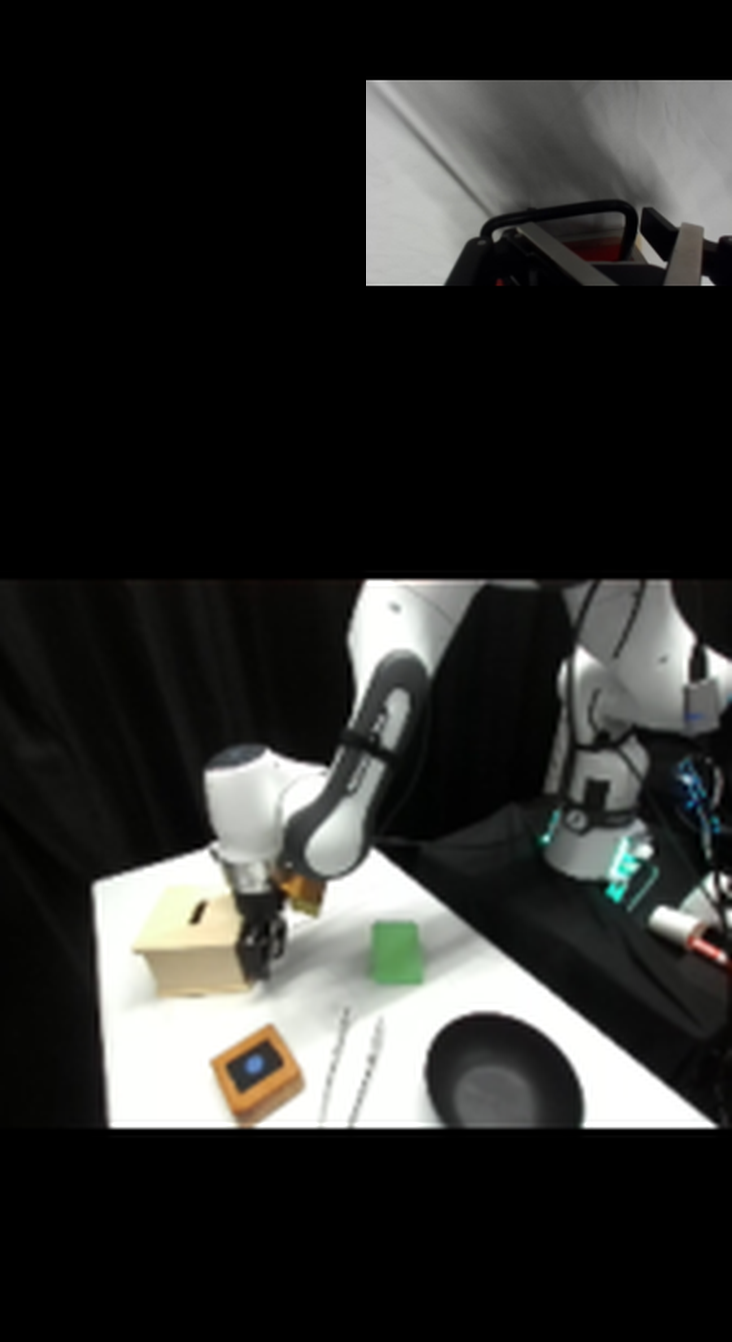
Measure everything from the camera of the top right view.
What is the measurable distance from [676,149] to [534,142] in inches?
4.55

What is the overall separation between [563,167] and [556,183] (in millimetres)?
15

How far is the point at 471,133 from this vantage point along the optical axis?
0.15m

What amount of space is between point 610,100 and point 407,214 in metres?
0.20

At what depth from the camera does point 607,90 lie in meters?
0.14

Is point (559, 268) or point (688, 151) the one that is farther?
point (688, 151)

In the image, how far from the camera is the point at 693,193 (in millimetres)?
175

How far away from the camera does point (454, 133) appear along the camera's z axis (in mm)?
154

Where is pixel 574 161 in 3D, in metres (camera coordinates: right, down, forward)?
(0.020, -0.020, 0.163)

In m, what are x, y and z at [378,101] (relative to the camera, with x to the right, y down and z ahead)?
(-0.126, -0.062, 0.145)

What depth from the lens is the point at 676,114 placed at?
152 millimetres

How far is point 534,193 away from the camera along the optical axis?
0.17m

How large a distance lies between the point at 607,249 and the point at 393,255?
0.20 metres

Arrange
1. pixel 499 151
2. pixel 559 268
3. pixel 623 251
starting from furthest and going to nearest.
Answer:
1. pixel 499 151
2. pixel 623 251
3. pixel 559 268

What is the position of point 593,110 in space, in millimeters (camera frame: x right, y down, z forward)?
(33, -57, 150)

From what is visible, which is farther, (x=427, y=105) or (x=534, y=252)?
(x=427, y=105)

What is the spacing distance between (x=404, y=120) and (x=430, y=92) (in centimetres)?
3.1

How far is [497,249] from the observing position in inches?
4.16

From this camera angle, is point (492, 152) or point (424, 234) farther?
point (424, 234)

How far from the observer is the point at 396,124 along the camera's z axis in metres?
0.15

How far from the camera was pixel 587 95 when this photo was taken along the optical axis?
14.6cm

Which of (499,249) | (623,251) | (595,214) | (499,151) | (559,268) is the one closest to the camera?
(559,268)

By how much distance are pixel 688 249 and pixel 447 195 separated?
174mm
